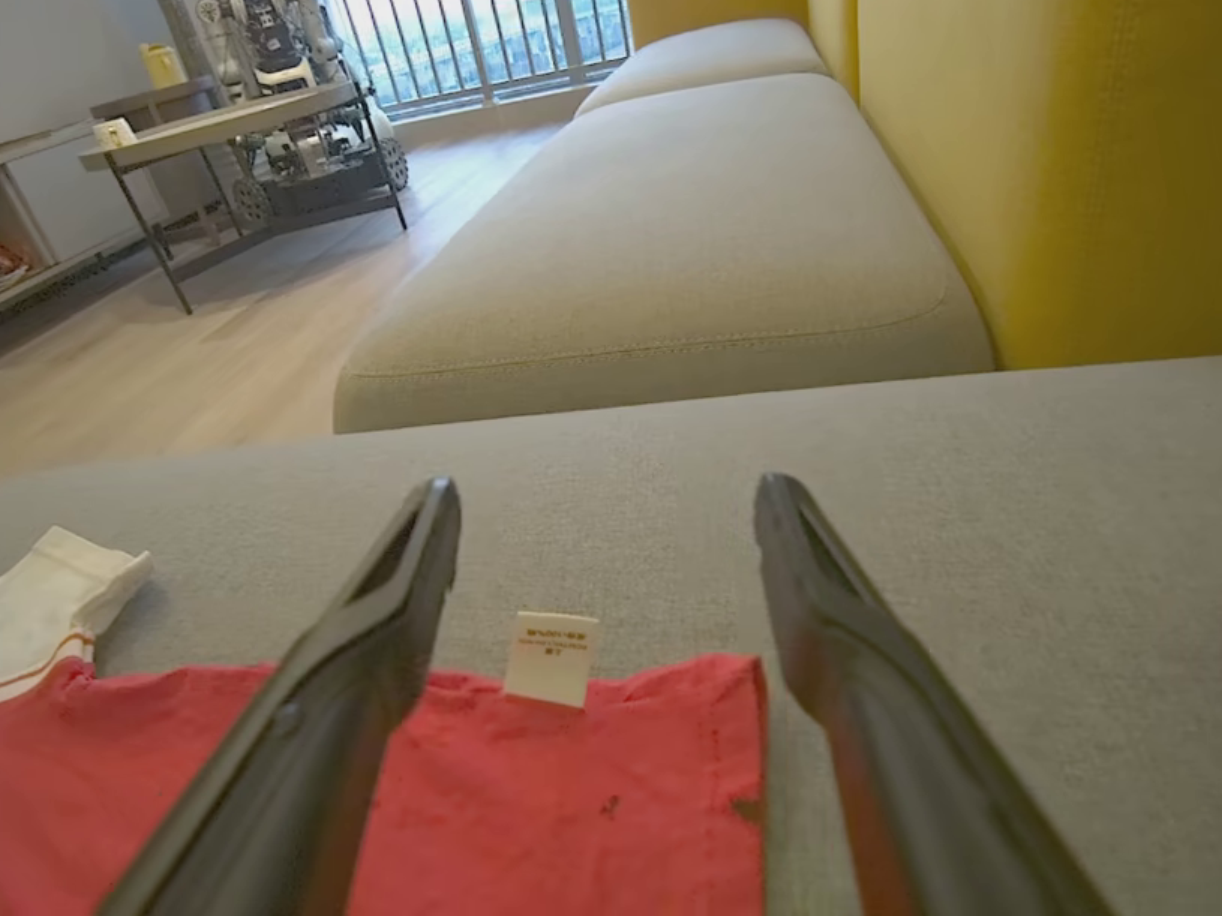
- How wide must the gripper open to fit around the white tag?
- ~1.2 inches.
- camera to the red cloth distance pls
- ~8.3 inches.
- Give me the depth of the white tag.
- ~10.1 inches.
